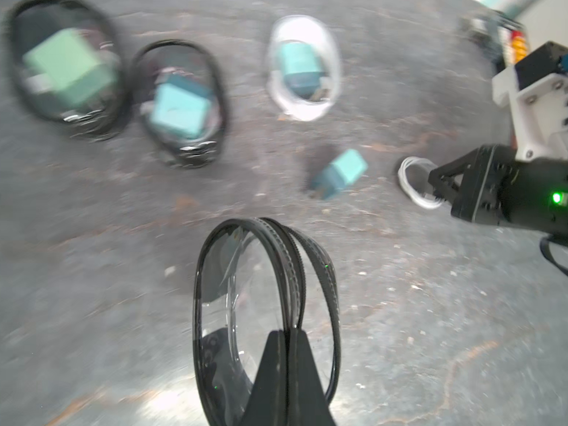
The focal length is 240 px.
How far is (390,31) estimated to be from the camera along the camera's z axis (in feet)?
1.182

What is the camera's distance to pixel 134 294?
20.9 centimetres

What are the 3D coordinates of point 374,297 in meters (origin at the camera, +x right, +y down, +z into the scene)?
(0.100, 0.088, 0.275)

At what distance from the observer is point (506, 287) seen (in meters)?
0.336

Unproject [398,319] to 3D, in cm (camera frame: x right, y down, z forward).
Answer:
(12.9, 11.2, 27.8)

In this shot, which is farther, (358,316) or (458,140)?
(458,140)

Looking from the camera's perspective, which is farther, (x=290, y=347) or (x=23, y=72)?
(x=23, y=72)

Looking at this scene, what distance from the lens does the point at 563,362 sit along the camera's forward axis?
341 millimetres

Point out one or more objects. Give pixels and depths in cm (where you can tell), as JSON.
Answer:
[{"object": "grey stone-patterned desk", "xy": [462, 336], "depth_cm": 29.9}, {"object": "pale green cube", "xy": [63, 66], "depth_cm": 19.2}, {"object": "clear window", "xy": [234, 310]}, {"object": "teal cube", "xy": [304, 66], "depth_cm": 26.4}]

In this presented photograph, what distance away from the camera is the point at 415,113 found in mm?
344

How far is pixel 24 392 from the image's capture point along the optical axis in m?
0.179

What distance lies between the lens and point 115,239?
0.212 m

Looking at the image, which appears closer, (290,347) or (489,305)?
(290,347)

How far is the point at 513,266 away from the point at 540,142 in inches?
8.59

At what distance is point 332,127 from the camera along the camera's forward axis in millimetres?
299

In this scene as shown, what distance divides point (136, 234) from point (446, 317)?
13.83 inches

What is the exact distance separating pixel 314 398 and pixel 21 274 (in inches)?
9.65

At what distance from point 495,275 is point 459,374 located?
0.134 m
